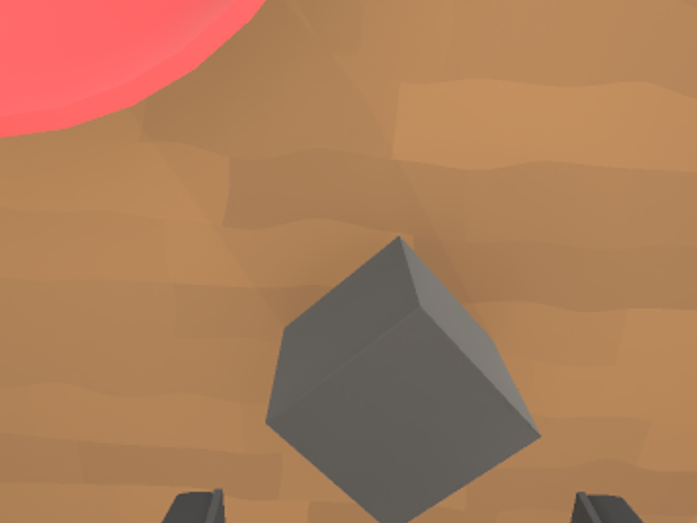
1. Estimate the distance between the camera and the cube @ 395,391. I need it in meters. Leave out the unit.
0.089
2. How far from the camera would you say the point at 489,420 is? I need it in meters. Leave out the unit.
0.092
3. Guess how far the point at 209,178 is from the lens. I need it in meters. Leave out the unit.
0.109
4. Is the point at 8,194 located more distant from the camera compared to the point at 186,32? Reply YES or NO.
YES.
